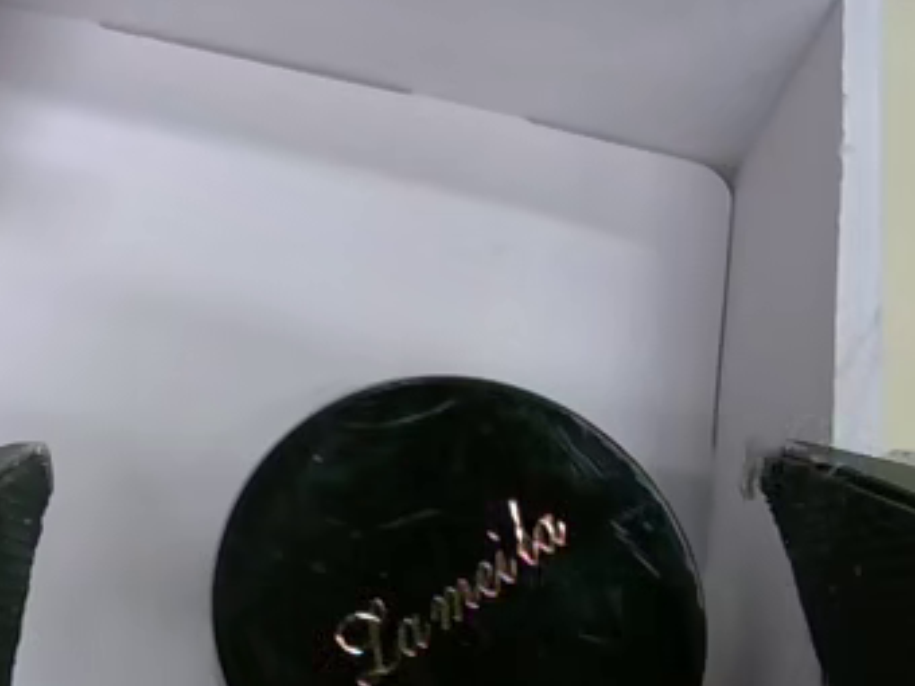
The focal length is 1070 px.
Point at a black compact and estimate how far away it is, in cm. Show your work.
Pixel: (458, 614)
Edges: (218, 662), (699, 582)
Size in the image = sqrt((699 - 218)^2 + (662 - 582)^2) = 488 px
Actual size ≈ 4.5 cm
Distance = focal length * actual size / size in the image = 1070 * 4.5 / 488 = 9.9 cm
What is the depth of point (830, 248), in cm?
12.1
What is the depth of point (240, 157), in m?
0.17
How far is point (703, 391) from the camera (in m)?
0.15
